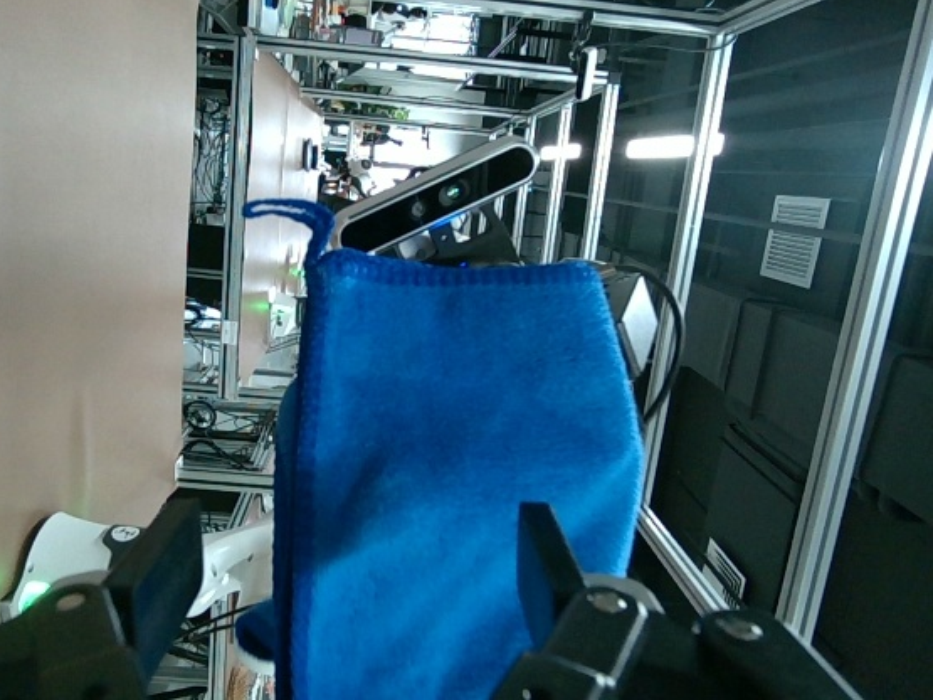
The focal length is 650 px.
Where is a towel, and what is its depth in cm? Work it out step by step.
Location: (459, 396)
Edge pixels: (278, 450), (641, 455)
Size in the image = sqrt((641 - 278)^2 + (455 - 450)^2) = 363 px
True size ≈ 10.0 cm
Distance = focal length * true size / size in the image = 650 * 10.0 / 363 = 17.9 cm
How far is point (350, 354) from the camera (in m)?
0.176
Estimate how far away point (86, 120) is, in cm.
95.0
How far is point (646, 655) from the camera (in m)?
0.102
